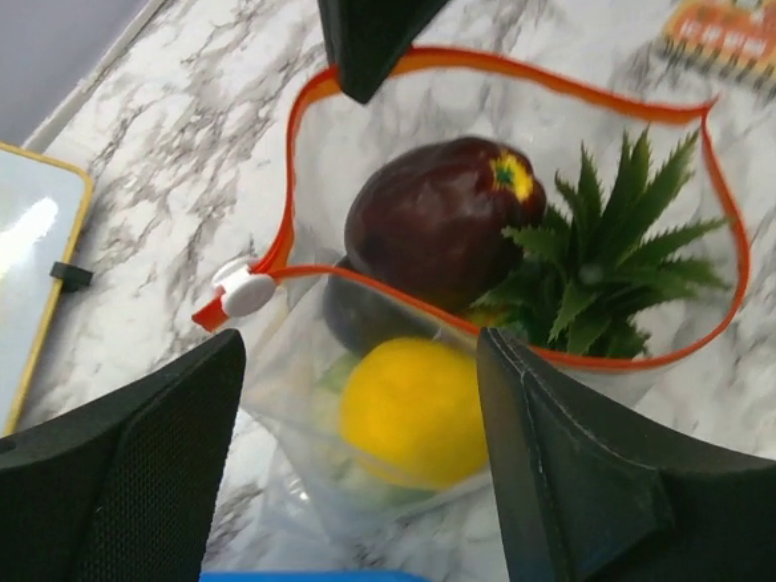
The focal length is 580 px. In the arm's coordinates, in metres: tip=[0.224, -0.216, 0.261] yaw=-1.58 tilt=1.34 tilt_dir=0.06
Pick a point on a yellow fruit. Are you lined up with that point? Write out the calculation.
Yellow fruit: at (412, 423)
Going straight down, the gripper lands at: (438, 417)
Gap right in the image ≈ -0.011 m
Gap up in the image ≈ -0.002 m
Image right, in the arm's axes = (cos(yaw), sin(yaw)) = (cos(-1.58), sin(-1.58)) = (-0.009, -1.000)
Image up, in the arm's axes = (-sin(yaw), cos(yaw)) = (1.000, -0.009)
Move = gap right * image right + gap up * image up = -0.011 * (-0.009, -1.000) + (-0.002) * (1.000, -0.009) = (-0.002, 0.011) m
Goal = tip + move = (0.224, -0.216) + (-0.002, 0.011) = (0.222, -0.205) m
Distance to move = sqrt((-0.002)^2 + 0.011^2) = 0.011 m
Lined up (within 0.02 m)? 0.011 < 0.02, so yes
